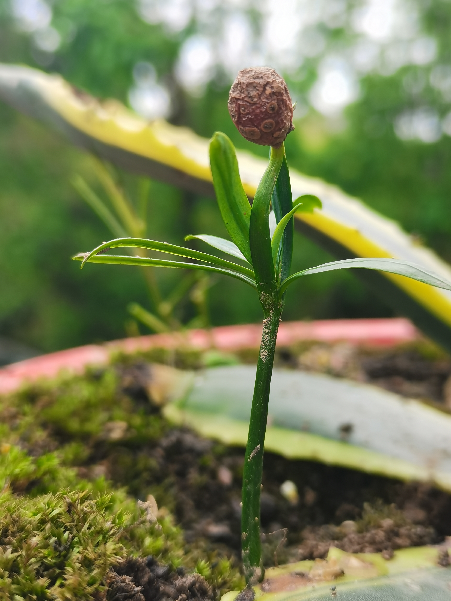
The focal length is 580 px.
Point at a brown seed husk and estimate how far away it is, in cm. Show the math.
Location: (261, 106)
Edge pixels: (249, 66), (276, 147)
Size in the image = sqrt((276 - 249)^2 + (147 - 66)^2) = 85 px
True size: about 1.4 cm
Depth = focal length * true size / size in the image = 580 * 1.4 / 85 = 9.6 cm
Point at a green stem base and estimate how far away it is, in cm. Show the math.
Location: (258, 452)
Edge pixels: (248, 582), (270, 310)
Size in the image = sqrt((270 - 248)^2 + (582 - 310)^2) = 273 px
True size: about 5.4 cm
Depth = focal length * true size / size in the image = 580 * 5.4 / 273 = 11.5 cm
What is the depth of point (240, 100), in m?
0.097
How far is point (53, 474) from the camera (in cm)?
14.4
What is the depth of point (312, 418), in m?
0.172
